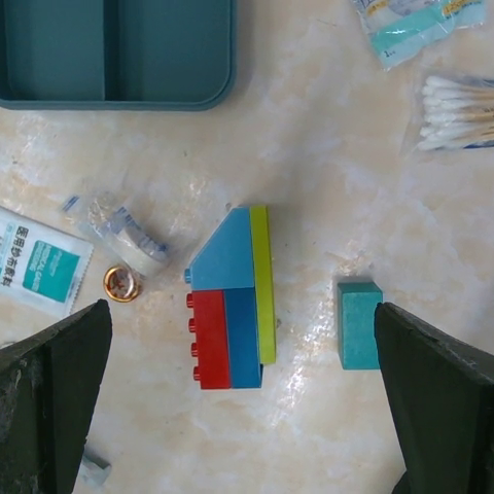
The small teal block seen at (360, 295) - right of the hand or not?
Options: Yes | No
Yes
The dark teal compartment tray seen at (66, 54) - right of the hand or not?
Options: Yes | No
No
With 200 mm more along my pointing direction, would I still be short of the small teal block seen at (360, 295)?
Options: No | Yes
No
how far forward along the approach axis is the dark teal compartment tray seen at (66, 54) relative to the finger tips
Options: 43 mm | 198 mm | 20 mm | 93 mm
198 mm
